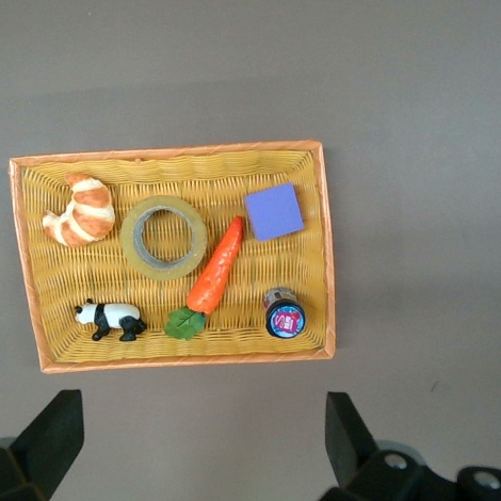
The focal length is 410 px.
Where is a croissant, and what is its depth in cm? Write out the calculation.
Position in the image: (89, 217)
Edge pixels: (64, 244), (100, 182)
Span in the image = sqrt((100 - 64)**2 + (244 - 182)**2) = 72 px
Physical span ~ 9.5 cm
Depth = focal length * physical span / span in the image = 410 * 9.5 / 72 = 54.1 cm
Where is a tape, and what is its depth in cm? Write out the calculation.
Position in the image: (161, 271)
Edge pixels: (119, 238), (206, 238)
Span in the image = 206 - 119 = 87 px
Physical span ~ 11.2 cm
Depth = focal length * physical span / span in the image = 410 * 11.2 / 87 = 52.8 cm
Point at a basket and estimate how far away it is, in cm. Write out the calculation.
Position in the image: (211, 176)
Edge pixels: (23, 266), (331, 248)
Span in the image = sqrt((331 - 23)**2 + (266 - 248)**2) = 309 px
Physical span ~ 39.8 cm
Depth = focal length * physical span / span in the image = 410 * 39.8 / 309 = 52.8 cm
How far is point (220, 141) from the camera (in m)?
0.571
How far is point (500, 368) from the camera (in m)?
0.616
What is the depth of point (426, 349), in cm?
61.2
